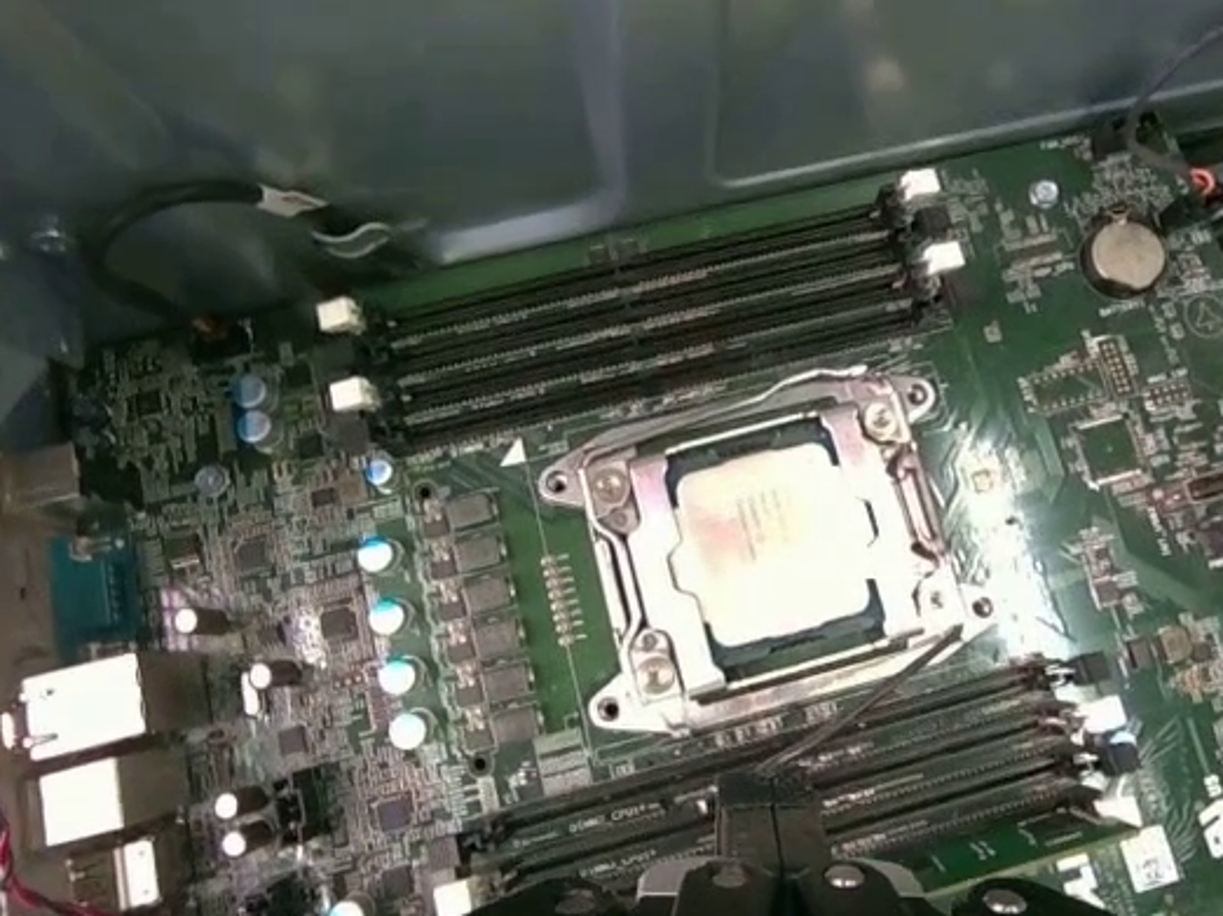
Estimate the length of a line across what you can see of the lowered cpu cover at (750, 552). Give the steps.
Real span ~ 8.3 cm
Endpoints: (606, 592), (936, 502)
Apparent span = sqrt((936 - 606)**2 + (592 - 502)**2) = 342 px
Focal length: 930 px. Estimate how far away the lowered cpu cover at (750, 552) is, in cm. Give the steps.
Distance from the camera = focal length * real span / apparent span = 930 * 8.3 / 342 = 22.6 cm
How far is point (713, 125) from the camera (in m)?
0.214
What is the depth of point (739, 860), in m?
0.115
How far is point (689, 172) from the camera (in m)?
0.232
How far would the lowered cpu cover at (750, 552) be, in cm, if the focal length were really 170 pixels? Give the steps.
Distance from the camera = focal length * real span / apparent span = 170 * 8.3 / 342 = 4.1 cm
